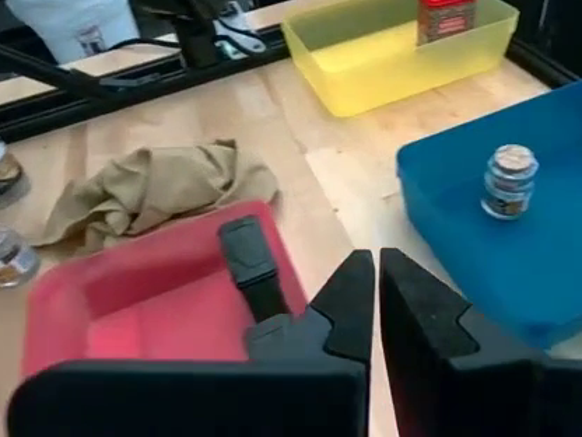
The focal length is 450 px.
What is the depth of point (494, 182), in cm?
38.1
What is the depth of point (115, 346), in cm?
35.8
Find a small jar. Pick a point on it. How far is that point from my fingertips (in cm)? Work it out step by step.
Where the fingertips would meet: pixel (372, 264), depth ≈ 10.9 cm
Small jar: pixel (512, 168), depth ≈ 36.4 cm
Forward = object depth - fingertip depth = 36.4 - 10.9 = 25.5 cm
Right of the fingertips ≈ 13.8 cm
Down from the fingertips ≈ -3.4 cm
Total distance = √(forward² + right² + down²) = √(25.5² + 13.8² + (-3.4)²) = 29.2 cm
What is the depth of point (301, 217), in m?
0.43
